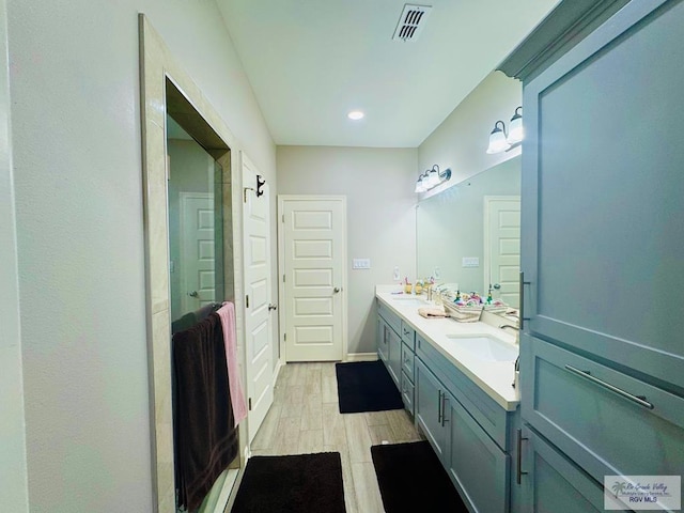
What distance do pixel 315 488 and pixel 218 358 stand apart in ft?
3.33

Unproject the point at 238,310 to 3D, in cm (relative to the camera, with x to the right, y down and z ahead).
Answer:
(-64, 34, 178)

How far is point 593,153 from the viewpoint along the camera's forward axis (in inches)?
31.0

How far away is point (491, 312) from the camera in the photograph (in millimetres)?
2092

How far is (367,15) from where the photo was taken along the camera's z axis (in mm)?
1521

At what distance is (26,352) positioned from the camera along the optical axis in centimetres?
48

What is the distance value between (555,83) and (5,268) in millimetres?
1371

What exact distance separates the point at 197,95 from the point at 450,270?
243 cm

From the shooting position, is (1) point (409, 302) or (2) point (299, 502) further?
(1) point (409, 302)

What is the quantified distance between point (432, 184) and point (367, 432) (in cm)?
239

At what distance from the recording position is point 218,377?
4.63 ft

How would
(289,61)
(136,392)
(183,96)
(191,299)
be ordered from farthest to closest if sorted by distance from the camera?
(289,61)
(191,299)
(183,96)
(136,392)

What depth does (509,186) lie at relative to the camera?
6.12ft

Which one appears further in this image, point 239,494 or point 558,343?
point 239,494

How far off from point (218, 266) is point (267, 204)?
3.49 ft

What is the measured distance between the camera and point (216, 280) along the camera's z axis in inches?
69.3

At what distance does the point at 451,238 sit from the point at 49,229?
2749 millimetres

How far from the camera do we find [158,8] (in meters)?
0.92

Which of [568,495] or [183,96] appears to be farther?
[183,96]

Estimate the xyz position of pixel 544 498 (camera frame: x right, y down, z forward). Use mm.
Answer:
(679, 811, 960)

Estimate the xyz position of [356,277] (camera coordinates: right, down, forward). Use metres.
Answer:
(0.18, 0.26, 3.56)

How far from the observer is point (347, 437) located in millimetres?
2141

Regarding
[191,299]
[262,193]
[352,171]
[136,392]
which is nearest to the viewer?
[136,392]
